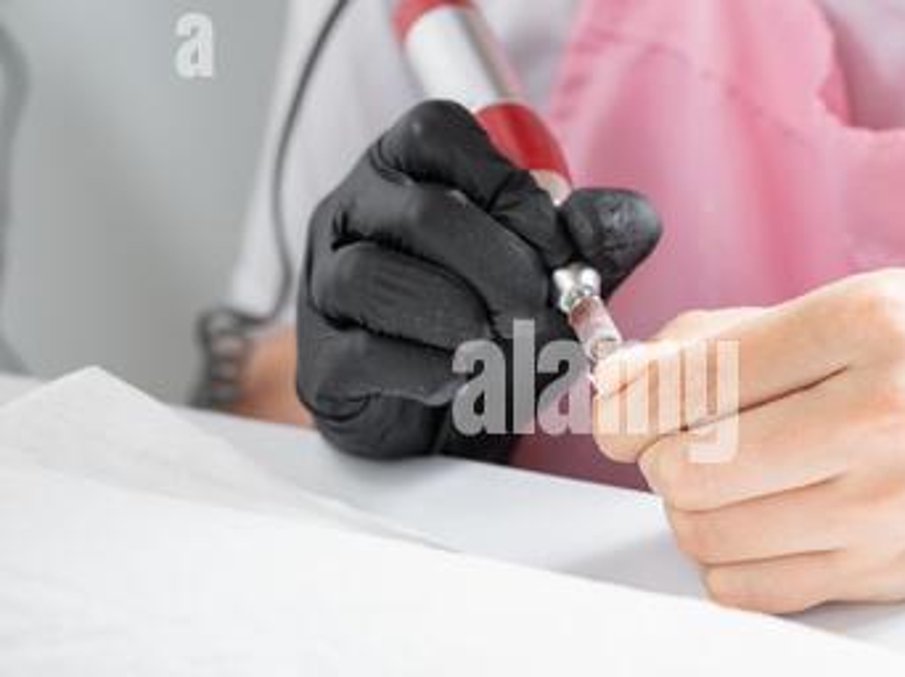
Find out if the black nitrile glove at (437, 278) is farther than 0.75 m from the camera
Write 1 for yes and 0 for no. 0
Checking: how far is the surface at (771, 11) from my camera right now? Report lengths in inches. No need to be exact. It's about 25 in away.
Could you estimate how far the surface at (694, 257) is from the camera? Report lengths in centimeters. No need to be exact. The depth is 66 cm.
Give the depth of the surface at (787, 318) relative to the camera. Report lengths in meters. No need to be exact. Around 0.49 m.
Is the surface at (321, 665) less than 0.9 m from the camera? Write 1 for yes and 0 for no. 1
